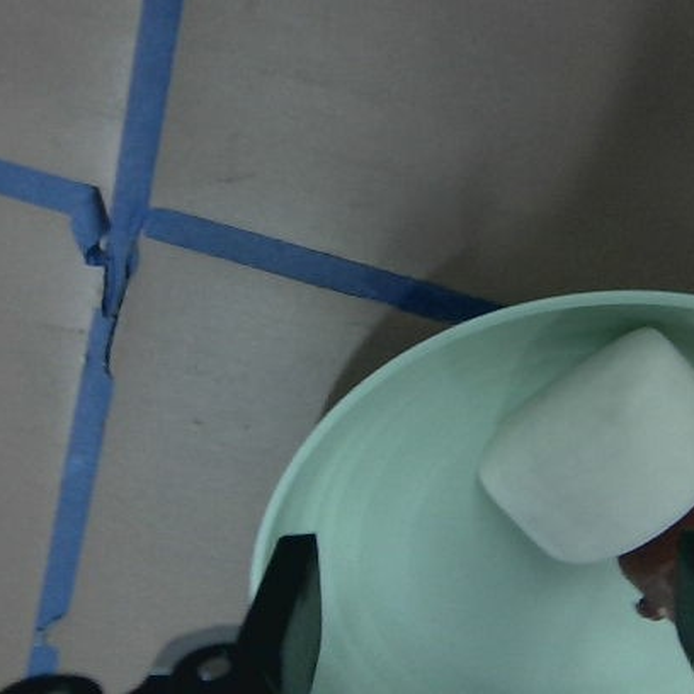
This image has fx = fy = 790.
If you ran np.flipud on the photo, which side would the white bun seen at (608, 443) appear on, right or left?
right

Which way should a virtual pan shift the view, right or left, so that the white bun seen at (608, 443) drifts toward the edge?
left

